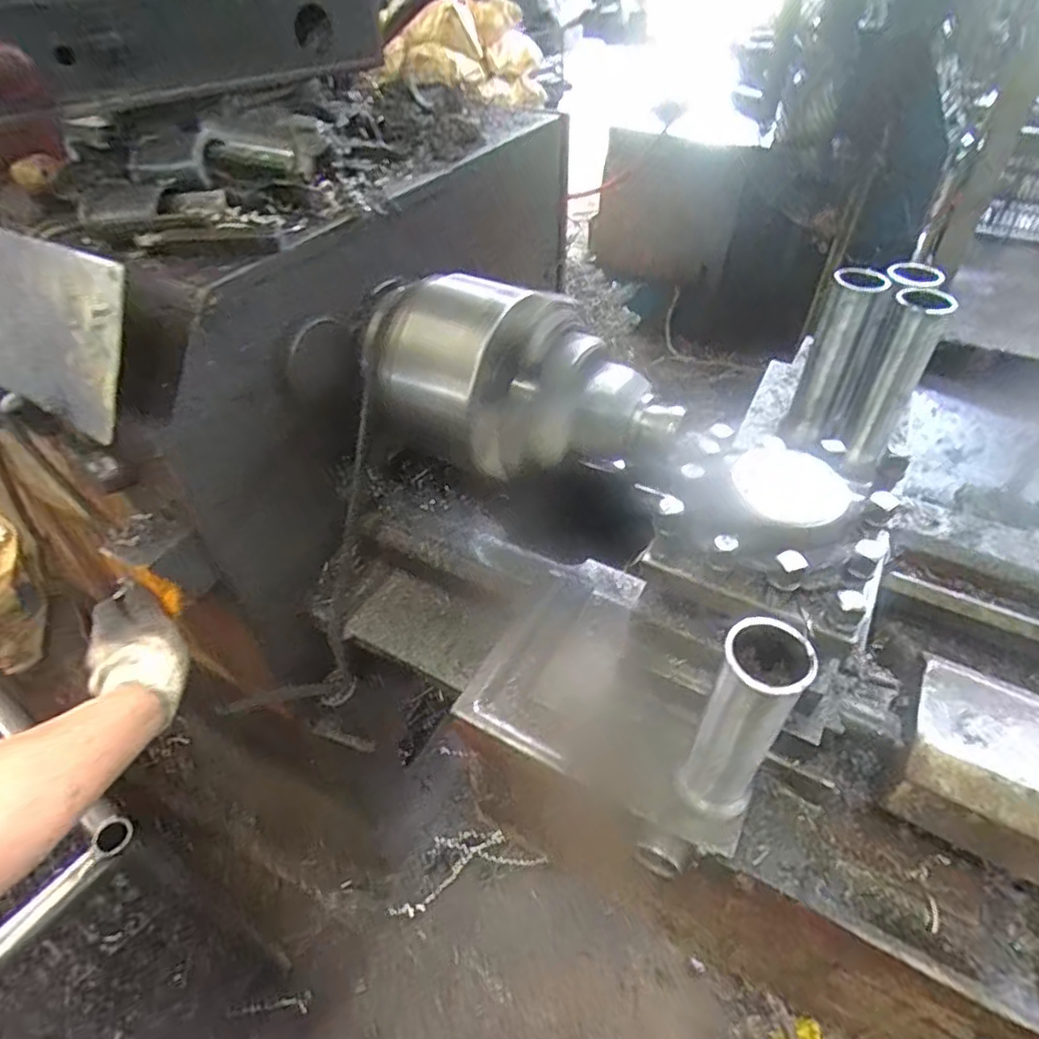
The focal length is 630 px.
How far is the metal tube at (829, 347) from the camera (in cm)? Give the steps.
Endpoints: (867, 269), (804, 448)
True span ≈ 21.0 cm
Span in pixels = √((867 - 804)² + (448 - 269)²) = 190 px
Distance = focal length × true span / span in pixels = 630 × 21.0 / 190 = 69.6 cm
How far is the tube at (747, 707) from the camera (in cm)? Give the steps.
Endpoints: (784, 621), (712, 818)
True span ≈ 14.4 cm
Span in pixels = √((784 - 712)² + (818 - 621)²) = 210 px
Distance = focal length × true span / span in pixels = 630 × 14.4 / 210 = 43.2 cm
